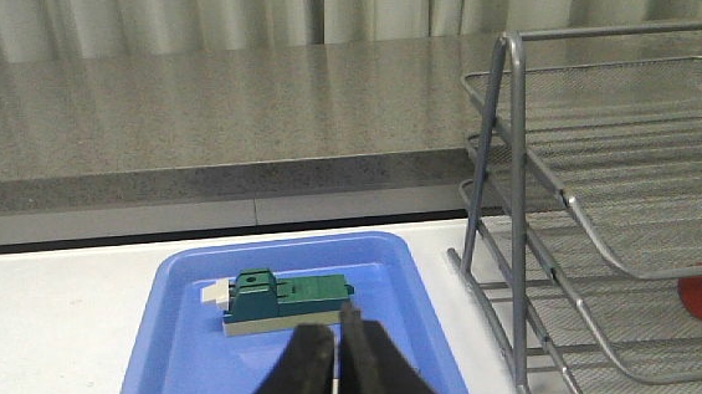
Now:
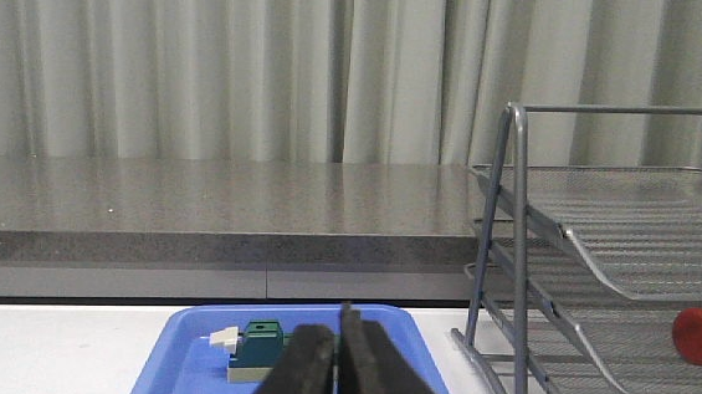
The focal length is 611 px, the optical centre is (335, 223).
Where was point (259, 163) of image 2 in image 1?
[234, 53]
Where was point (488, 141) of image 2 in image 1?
[483, 5]
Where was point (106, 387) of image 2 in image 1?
[103, 351]
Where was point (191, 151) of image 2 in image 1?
[160, 46]
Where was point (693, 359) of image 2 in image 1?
[700, 317]
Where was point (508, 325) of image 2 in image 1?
[506, 266]
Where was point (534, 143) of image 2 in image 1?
[533, 1]
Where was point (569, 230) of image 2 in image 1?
[571, 196]
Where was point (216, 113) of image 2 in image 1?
[181, 0]
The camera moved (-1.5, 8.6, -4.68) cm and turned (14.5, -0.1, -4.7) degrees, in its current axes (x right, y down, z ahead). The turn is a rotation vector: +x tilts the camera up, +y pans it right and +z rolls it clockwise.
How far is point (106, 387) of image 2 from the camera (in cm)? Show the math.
In image 1: (103, 351)
Lens distortion: small
With the camera's turn undone = (103, 351) rotated by (-14.5, 0.1, 4.7) degrees = (67, 503)
Disparity in y = 503 - 387 = 116 px
Pixels from centre = 503 - 223 = 280 px
Depth = (focal length × move down - pixels from centre × move ahead) / disparity = (611 × 8.6 - 280 × (-4.68)) / 116 = (5254.6 - (-1310.4)) / 116 = 6565 / 116 = 56.6 cm
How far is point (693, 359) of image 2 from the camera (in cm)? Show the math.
In image 1: (700, 317)
Lens distortion: small
With the camera's turn undone = (700, 317) rotated by (-14.5, 0.1, 4.7) degrees = (715, 519)
Disparity in y = 519 - 359 = 160 px
Pixels from centre = 519 - 223 = 296 px
Depth = (focal length × move down - pixels from centre × move ahead) / disparity = (611 × 8.6 - 296 × (-4.68)) / 160 = (5254.6 - (-1385.28)) / 160 = 6639.88 / 160 = 41.5 cm
